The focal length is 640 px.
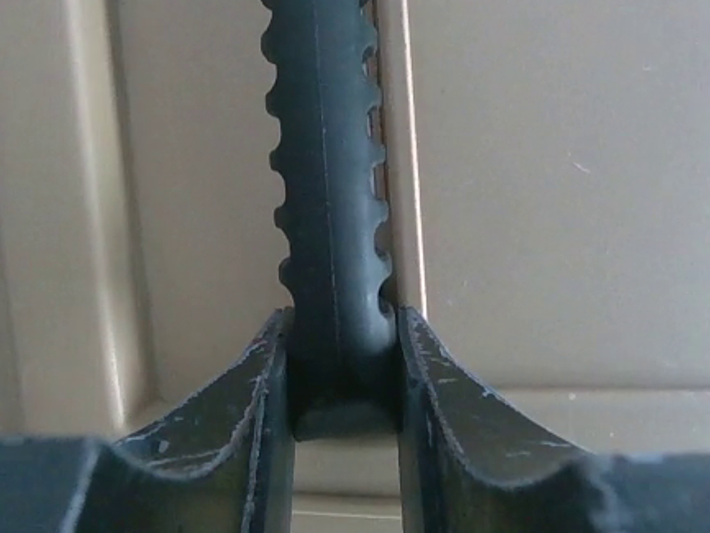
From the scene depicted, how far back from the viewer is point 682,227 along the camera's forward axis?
0.499ft

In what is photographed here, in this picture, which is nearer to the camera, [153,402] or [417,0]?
[417,0]

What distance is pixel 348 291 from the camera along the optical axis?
0.13m

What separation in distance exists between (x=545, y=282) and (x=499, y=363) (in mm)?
25

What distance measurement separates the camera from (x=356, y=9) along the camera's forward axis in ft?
0.40

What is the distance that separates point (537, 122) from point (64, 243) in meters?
0.14

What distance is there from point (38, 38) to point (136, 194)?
0.174 ft

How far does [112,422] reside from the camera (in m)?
0.20

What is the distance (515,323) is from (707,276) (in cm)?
4.7

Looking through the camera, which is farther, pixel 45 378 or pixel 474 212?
pixel 45 378

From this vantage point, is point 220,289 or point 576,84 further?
point 220,289

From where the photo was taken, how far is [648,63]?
0.479 ft

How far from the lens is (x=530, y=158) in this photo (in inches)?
6.18

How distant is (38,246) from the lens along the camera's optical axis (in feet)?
0.65

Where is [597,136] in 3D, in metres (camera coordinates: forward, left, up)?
(0.152, -0.058, 0.031)

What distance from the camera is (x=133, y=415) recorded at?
20.6 cm

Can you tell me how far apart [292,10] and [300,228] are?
0.04 metres

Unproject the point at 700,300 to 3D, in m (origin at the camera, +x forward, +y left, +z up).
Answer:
(0.155, -0.084, -0.008)

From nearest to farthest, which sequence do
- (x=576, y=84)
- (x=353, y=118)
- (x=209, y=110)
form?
(x=353, y=118)
(x=576, y=84)
(x=209, y=110)

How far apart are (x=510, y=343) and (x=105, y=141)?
13.2cm

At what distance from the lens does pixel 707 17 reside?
0.14 metres

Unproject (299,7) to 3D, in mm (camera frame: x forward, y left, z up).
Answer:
(120, 11, 50)

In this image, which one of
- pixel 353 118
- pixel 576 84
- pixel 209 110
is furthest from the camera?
pixel 209 110
